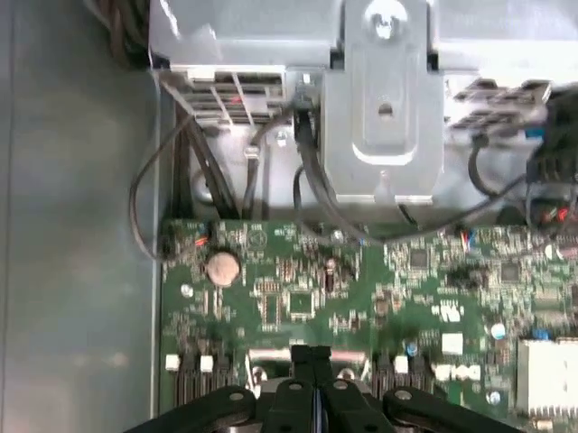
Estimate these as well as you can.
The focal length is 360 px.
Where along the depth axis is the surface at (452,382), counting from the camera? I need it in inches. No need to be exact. Depth: 9 inches.
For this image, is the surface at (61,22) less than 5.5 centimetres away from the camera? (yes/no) no
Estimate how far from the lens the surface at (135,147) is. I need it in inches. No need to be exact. I'd estimate 8 inches.
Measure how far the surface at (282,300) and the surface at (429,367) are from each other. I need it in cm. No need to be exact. Close to 10 centimetres.
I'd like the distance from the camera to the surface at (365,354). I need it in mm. 225 millimetres from the camera.
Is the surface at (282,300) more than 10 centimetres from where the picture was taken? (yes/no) yes
